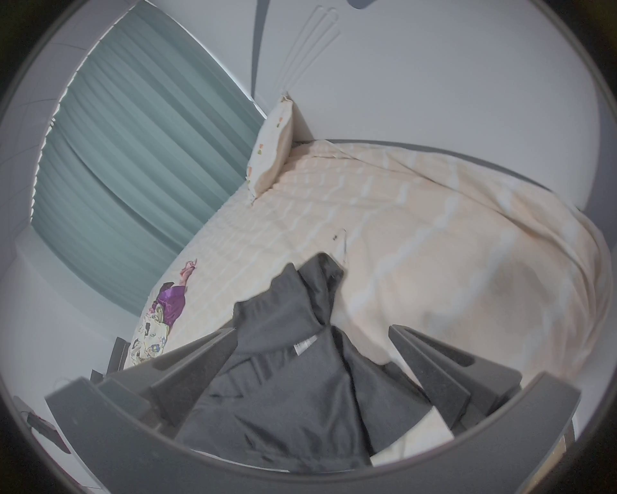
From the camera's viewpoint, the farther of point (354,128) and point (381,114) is point (354,128).
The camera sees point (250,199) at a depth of 645 millimetres.
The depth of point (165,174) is 1164 millimetres.
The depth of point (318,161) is 518 millimetres.
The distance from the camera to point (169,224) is 1400 millimetres.
